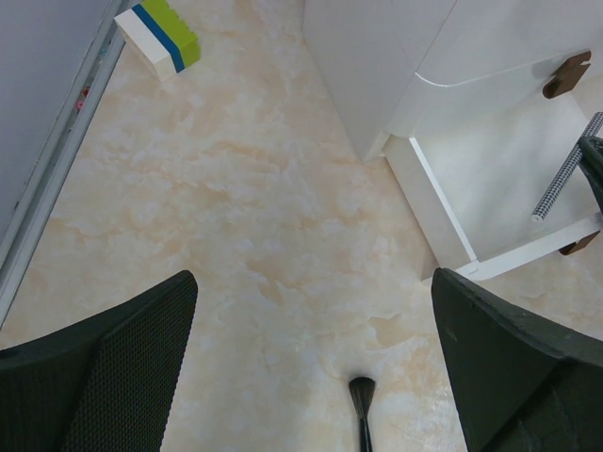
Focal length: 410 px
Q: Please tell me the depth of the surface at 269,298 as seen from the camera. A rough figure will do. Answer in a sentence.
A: The surface at 269,298 sits 37 cm from the camera.
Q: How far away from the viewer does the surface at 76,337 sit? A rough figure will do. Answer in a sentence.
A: The surface at 76,337 has a depth from the camera of 9 cm.
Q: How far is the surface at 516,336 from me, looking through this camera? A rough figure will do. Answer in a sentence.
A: The surface at 516,336 has a depth from the camera of 9 cm.
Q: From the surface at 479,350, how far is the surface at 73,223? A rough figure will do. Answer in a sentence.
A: The surface at 479,350 and the surface at 73,223 are 37 cm apart.
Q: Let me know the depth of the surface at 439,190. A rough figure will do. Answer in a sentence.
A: The camera is separated from the surface at 439,190 by 32 cm.
